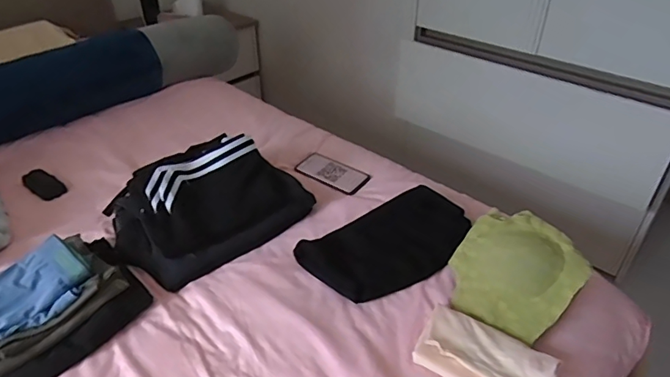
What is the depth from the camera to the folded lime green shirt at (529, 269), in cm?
76.6
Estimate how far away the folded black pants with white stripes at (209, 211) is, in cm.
89.1
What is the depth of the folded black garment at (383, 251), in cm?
82.6
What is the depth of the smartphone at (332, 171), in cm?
105.8
